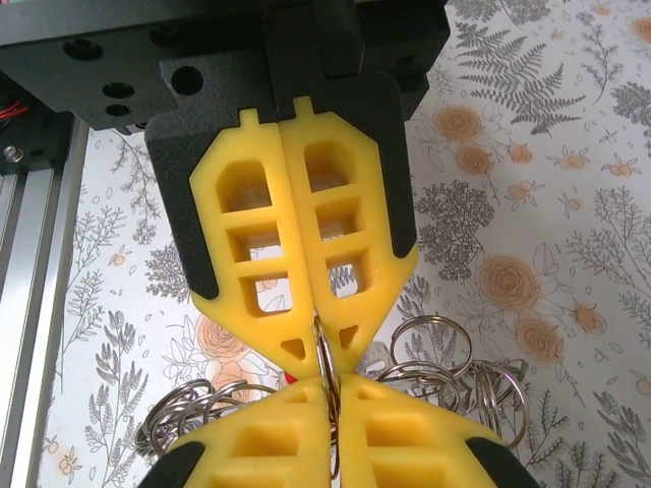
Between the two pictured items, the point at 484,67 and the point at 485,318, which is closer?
the point at 485,318

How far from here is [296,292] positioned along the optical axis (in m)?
0.09

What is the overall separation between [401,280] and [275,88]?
0.164ft

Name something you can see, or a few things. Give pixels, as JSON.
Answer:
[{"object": "ring", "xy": [326, 367]}]

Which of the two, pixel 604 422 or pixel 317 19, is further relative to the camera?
pixel 604 422

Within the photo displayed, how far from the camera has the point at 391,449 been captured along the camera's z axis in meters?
0.06

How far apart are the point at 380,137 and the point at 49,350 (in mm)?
282

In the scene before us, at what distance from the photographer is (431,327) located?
261 millimetres

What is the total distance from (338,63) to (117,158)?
12.37 inches

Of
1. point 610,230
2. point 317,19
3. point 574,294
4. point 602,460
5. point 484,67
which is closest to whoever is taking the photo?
point 317,19

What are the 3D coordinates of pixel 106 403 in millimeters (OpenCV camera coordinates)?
(-139, 100, 246)

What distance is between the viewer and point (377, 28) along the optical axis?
104mm

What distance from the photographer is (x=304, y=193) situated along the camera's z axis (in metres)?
0.09

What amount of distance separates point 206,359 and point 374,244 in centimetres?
20.4

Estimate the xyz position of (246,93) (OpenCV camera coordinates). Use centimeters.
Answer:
(-1.7, -3.1, 8.1)

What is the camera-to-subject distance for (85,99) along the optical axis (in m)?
0.09

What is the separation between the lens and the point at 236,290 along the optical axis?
87 millimetres

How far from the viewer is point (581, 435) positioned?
0.754ft
